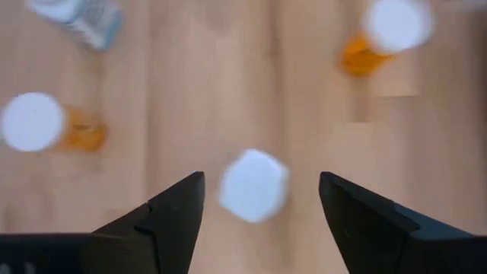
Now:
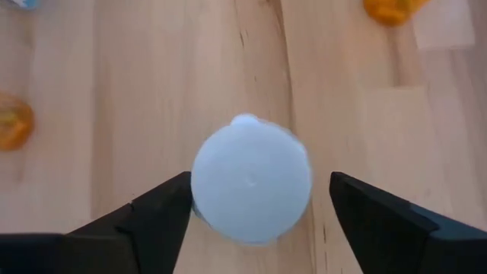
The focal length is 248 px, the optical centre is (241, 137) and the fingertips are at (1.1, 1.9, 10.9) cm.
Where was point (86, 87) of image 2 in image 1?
[142, 109]
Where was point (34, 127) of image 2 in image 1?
[106, 136]
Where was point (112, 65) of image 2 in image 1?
[161, 93]
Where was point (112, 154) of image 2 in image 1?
[160, 159]
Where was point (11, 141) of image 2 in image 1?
[92, 145]
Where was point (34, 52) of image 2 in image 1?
[106, 82]
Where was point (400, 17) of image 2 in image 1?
[365, 71]
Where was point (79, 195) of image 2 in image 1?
[136, 186]
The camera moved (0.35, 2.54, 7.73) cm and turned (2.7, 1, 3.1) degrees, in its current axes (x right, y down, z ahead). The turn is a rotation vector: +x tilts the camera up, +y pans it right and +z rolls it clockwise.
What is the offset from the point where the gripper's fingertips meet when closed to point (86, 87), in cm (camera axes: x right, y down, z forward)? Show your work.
Same point in image 1: (142, 109)
Lens distortion: small
Corrected for the turn = (142, 109) rotated by (-2.7, -1, -3.1) degrees = (136, 126)
Disparity in x = 136 - 86 = 50 px
Pixels from centre = 136 - 241 = -105 px
Depth = (focal length * move right - pixels from centre * move ahead) / disparity = (248 * 0.35 - (-105) * 7.73) / 50 = (86.8 - (-811.65)) / 50 = 898.45 / 50 = 18.0 cm
Right of the camera ≈ -11.4 cm
Down from the camera ≈ -3.7 cm
From the fingertips = (right, down, depth) - fingertips = (-11.4, -3.7, 18.0) - (1.1, 1.9, 10.9) = (-12.5, -5.6, 7.1) cm
Would closing now pinch that exact spot? no
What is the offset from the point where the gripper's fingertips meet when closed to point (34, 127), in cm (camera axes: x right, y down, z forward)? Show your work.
Same point in image 1: (106, 136)
Lens distortion: small
Corrected for the turn = (106, 136) rotated by (-2.7, -1, -3.1) degrees = (101, 155)
Disparity in x = 101 - 34 = 67 px
Pixels from centre = 101 - 241 = -140 px
Depth = (focal length * move right - pixels from centre * move ahead) / disparity = (248 * 0.35 - (-140) * 7.73) / 67 = (86.8 - (-1082.2)) / 67 = 1169 / 67 = 17.4 cm
Right of the camera ≈ -14.7 cm
Down from the camera ≈ -0.7 cm
From the fingertips = (right, down, depth) - fingertips = (-14.7, -0.7, 17.4) - (1.1, 1.9, 10.9) = (-15.8, -2.6, 6.5) cm
Would closing now pinch that exact spot? no
